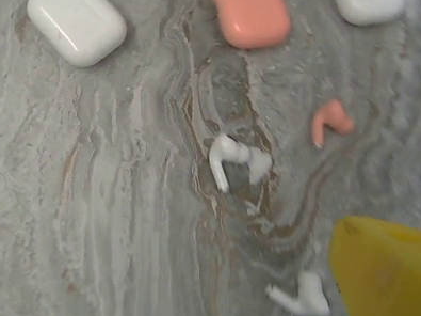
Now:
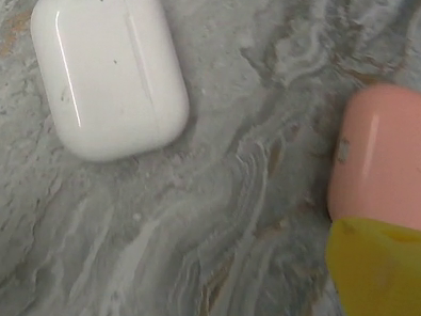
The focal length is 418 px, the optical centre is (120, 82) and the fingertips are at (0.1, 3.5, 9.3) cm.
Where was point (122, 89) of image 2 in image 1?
[86, 21]
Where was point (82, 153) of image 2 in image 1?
[83, 62]
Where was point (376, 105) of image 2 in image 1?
out of view
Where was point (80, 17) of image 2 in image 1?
out of view
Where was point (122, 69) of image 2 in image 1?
[81, 12]
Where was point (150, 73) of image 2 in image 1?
[96, 8]
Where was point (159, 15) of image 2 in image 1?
out of view
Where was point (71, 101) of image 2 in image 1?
[64, 37]
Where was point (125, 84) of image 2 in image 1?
[86, 18]
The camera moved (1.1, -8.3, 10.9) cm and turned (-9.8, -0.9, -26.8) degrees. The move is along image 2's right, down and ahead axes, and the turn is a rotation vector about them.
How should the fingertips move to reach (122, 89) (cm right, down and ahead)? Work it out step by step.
Match in image 1: (86, 21)
Lens distortion: small
Without the rotation = (86, 21) rotated by (9.8, 0.9, 26.8) degrees = (140, -60)
Shift in y = -60 - 89 = -149 px
Pixels from centre = -60 - 82 = -142 px
Depth = (focal length · move down - pixels from centre · move ahead) / shift = (418 · (-8.3) - (-142) · 10.9) / (-149) = (-3469.4 - (-1547.8)) / (-149) = -1921.6 / (-149) = 12.9 cm
Right of the camera = (x - centre x) · depth / focal length = (122 - 120) · 12.9 / 418 = 0.1 cm
Down from the camera = (y - centre y) · depth / focal length = (89 - 82) · 12.9 / 418 = 0.2 cm
Offset = (right, down, depth) - fingertips = (0.1, 0.2, 12.9) - (0.1, 3.5, 9.3) = (0.0, -3.3, 3.6) cm
Would closing now pinch that exact spot? no
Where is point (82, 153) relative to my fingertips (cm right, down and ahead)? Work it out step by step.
Match in image 1: (83, 62)
Lens distortion: small
Without the rotation = (83, 62) rotated by (9.8, 0.9, 26.8) degrees = (119, -22)
Shift in y = -22 - 153 = -175 px
Pixels from centre = -22 - 82 = -104 px
Depth = (focal length · move down - pixels from centre · move ahead) / shift = (418 · (-8.3) - (-104) · 10.9) / (-175) = (-3469.4 - (-1133.6)) / (-175) = -2335.8 / (-175) = 13.3 cm
Right of the camera = (x - centre x) · depth / focal length = (82 - 120) · 13.3 / 418 = -1.2 cm
Down from the camera = (y - centre y) · depth / focal length = (153 - 82) · 13.3 / 418 = 2.3 cm
Offset = (right, down, depth) - fingertips = (-1.2, 2.3, 13.3) - (0.1, 3.5, 9.3) = (-1.3, -1.2, 4.0) cm
Would closing now pinch that exact spot? no
